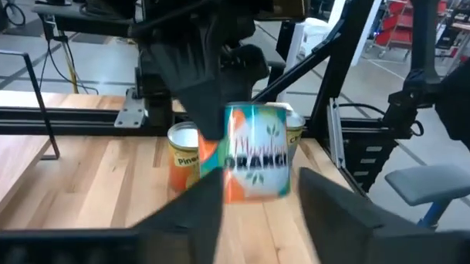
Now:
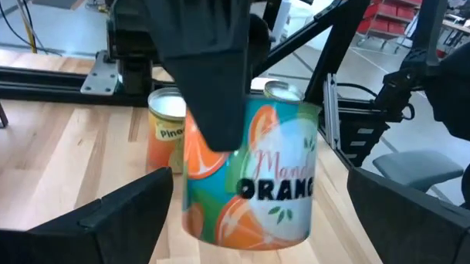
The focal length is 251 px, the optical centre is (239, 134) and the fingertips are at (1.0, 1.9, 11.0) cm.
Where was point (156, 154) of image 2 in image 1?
[175, 178]
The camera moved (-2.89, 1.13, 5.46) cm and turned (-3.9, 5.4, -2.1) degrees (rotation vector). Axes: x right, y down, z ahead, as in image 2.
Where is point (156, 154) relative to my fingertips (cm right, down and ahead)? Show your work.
Match in image 1: (175, 178)
Lens distortion: small
Without the rotation = (175, 178) rotated by (3.9, -5.4, 2.1) degrees = (149, 159)
Shift in x = 149 - 156 = -7 px, too small to triangulate
Depth by eye: about 31.9 cm
Right of the camera = (x - centre x) * depth / focal length = (156 - 239) * 31.9 / 251 = -10.5 cm
Down from the camera = (y - centre y) * depth / focal length = (154 - 134) * 31.9 / 251 = 2.5 cm
From the fingertips = (right, down, depth) - fingertips = (-10.5, 2.5, 31.9) - (1.0, 1.9, 11.0) = (-11.5, 0.6, 20.9) cm
Would closing now pinch that exact spot? no
